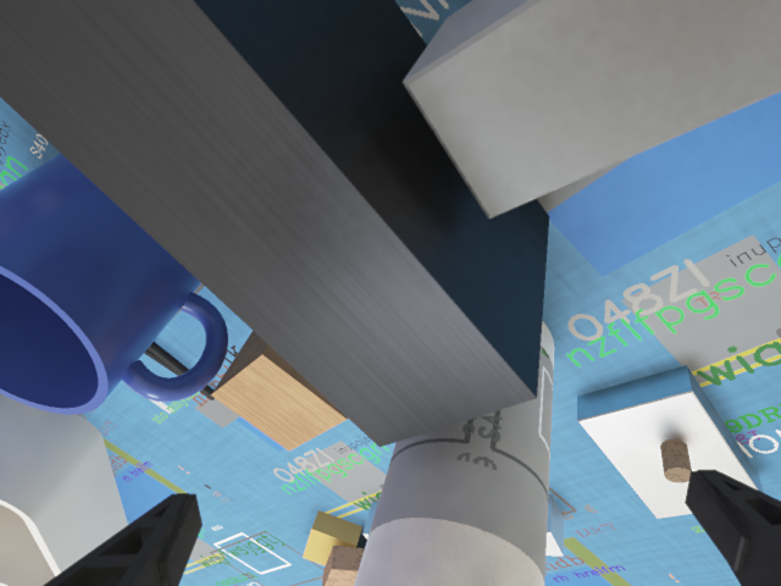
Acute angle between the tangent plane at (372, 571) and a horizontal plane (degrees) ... 90
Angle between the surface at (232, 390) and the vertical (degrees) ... 89
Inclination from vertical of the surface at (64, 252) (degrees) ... 0
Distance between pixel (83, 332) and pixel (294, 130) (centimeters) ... 12.6
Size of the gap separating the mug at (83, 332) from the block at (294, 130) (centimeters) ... 6.9
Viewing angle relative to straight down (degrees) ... 42
